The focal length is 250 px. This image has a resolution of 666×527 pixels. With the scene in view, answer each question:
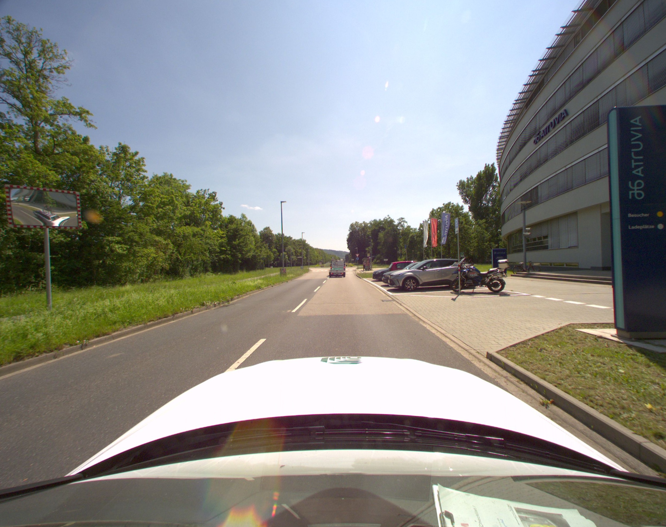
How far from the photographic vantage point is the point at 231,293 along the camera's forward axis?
12358 mm

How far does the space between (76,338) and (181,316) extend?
307cm

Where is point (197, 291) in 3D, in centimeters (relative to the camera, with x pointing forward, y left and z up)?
(1054, 594, -122)

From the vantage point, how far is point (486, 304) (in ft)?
26.5

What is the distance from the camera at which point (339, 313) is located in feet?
25.4

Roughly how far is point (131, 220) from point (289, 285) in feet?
45.5

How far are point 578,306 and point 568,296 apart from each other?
7.24 feet

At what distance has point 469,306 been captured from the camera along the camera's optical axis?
7932mm

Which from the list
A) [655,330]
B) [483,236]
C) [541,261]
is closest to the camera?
[655,330]

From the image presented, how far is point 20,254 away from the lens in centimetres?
1414

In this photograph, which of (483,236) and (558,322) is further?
(483,236)

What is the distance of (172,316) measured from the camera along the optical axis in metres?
7.90

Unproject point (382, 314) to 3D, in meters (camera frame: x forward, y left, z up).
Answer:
(7.49, -1.34, -1.54)

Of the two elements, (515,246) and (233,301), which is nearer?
(233,301)

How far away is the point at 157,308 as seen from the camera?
781cm

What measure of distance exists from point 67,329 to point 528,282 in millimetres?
18007

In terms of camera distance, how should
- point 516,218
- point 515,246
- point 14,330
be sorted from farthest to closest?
point 515,246 > point 516,218 > point 14,330

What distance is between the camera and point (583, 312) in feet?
20.8

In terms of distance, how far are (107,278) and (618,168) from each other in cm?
2682

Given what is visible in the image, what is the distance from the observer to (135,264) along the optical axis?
2276 centimetres

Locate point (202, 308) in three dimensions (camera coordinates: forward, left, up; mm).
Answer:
(9561, 5174, -1752)

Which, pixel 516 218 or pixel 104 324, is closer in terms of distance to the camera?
pixel 104 324

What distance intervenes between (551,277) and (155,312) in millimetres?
19317
